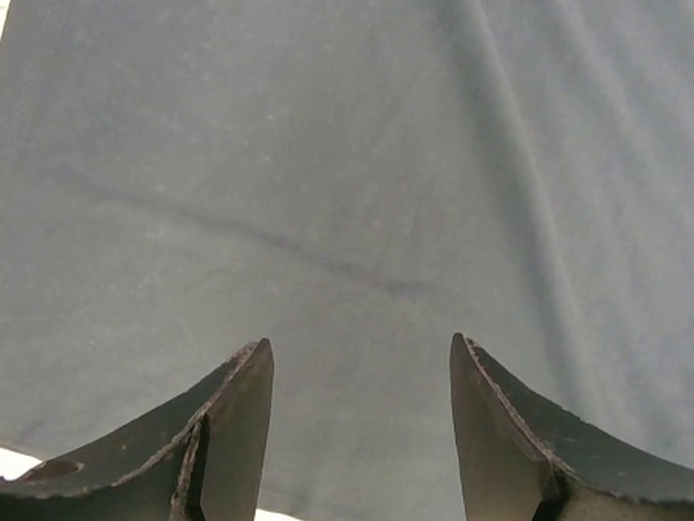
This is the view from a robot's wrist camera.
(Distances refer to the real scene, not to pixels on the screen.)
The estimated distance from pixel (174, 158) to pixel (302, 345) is 0.11 m.
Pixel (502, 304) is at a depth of 0.34 m.
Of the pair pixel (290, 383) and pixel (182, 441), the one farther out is pixel (290, 383).
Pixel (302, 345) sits 0.31 m from the camera.
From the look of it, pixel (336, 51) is 0.30 m from the camera.
